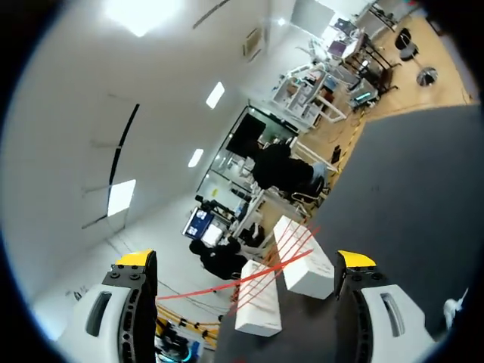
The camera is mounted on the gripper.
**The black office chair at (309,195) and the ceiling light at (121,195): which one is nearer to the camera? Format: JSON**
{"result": "black office chair"}

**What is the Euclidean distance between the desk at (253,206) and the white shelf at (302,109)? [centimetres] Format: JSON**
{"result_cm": 350.0}

